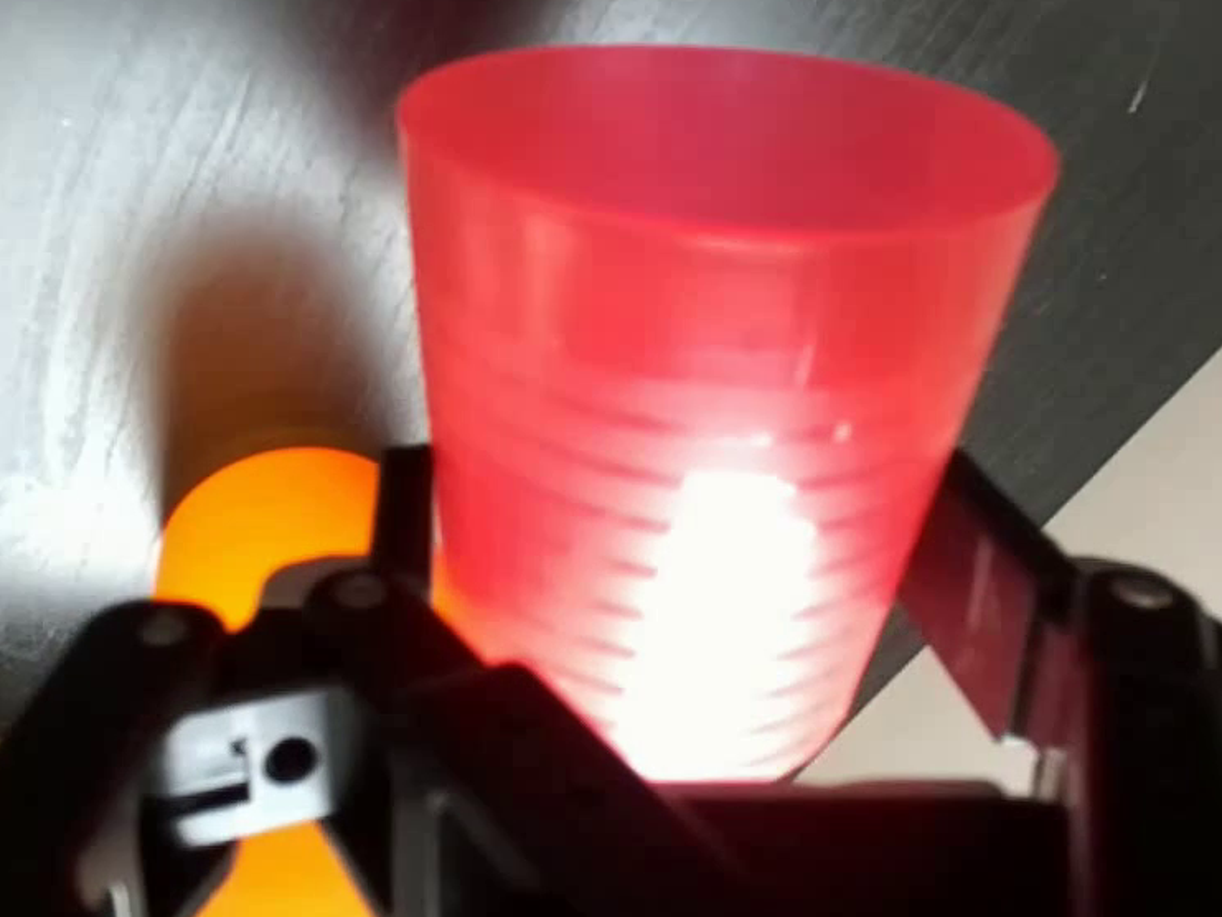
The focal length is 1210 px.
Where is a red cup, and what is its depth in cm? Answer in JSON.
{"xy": [723, 225], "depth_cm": 11.3}
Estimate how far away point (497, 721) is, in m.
0.10
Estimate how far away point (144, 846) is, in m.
0.10
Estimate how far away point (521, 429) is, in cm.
13.3
